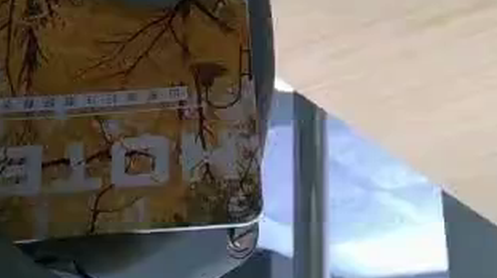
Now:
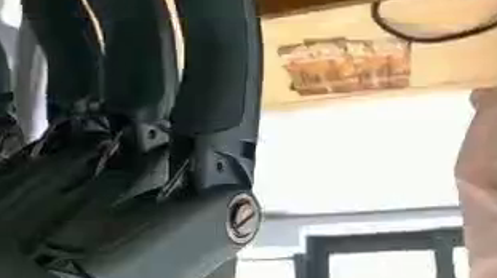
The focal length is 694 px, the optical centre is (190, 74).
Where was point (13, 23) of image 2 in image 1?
[286, 87]
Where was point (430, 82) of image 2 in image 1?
out of view
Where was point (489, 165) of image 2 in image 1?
out of view
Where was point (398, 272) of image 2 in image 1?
out of view
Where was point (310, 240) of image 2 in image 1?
out of view
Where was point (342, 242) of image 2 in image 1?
out of view
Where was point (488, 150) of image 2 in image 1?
out of view
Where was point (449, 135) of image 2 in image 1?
out of view
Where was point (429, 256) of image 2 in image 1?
out of view
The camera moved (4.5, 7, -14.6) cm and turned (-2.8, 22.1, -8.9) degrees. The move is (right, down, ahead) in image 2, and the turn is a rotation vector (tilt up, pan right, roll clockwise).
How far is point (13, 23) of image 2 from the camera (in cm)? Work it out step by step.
Match in image 1: (286, 87)
Lens distortion: small
Corrected for the turn = (286, 87) rotated by (2.8, -22.1, 8.9) degrees = (15, 46)
Parallax in y = 46 - 23 = 23 px
Pixels from centre = 46 - 74 = -28 px
Depth = (focal length * move down - pixels from centre * move ahead) / parallax = (694 * 7 - (-28) * (-14.6)) / 23 = (4858 - 408.8) / 23 = 4449.2 / 23 = 193.4 cm
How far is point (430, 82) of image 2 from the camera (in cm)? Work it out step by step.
Match in image 1: out of view, so can't triangulate
Depth ~ 58.2 cm
